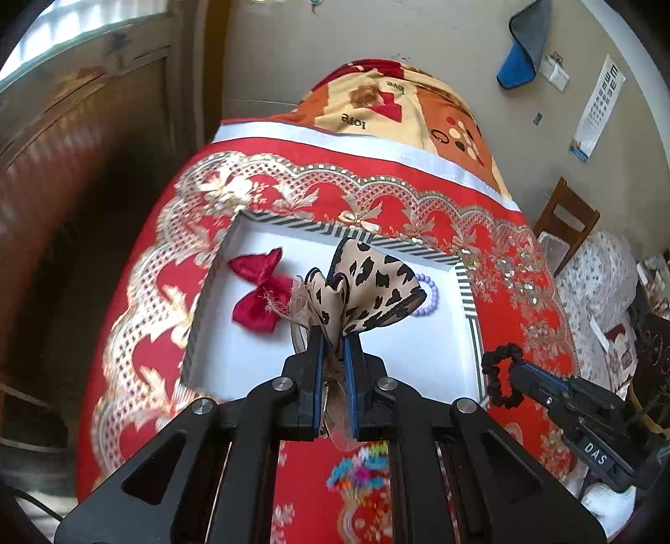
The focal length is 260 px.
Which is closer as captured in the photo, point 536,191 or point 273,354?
point 273,354

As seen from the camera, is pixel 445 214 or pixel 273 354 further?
pixel 445 214

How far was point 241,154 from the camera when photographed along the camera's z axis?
38.6cm

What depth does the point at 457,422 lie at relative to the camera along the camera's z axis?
0.061m

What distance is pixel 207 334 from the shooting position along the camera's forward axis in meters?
0.242

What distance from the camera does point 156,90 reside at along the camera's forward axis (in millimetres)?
338

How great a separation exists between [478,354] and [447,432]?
10.48 inches

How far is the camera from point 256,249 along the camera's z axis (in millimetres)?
325

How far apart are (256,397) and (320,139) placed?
1.485ft

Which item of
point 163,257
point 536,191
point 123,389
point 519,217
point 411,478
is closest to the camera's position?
point 411,478

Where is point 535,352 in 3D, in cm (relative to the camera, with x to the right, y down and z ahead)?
(36.4, 14.0, 34.0)

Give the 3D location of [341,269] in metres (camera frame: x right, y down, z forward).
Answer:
(0.005, -0.002, 0.114)

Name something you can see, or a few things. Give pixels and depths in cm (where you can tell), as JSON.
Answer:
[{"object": "wooden chair", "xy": [565, 221]}, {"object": "leopard-print bow", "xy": [369, 285], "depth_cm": 10.5}, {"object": "red bow", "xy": [257, 295], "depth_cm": 26.5}, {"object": "scrunchie", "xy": [500, 359], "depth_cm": 16.3}, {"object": "white tray", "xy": [260, 347], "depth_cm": 25.8}, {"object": "patterned blanket", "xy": [398, 104], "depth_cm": 47.9}]

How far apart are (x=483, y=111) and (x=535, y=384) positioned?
832 mm

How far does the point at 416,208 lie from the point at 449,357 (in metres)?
0.261

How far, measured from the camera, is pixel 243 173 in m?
0.382

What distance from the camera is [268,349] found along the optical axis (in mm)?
258

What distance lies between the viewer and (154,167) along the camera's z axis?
0.452m
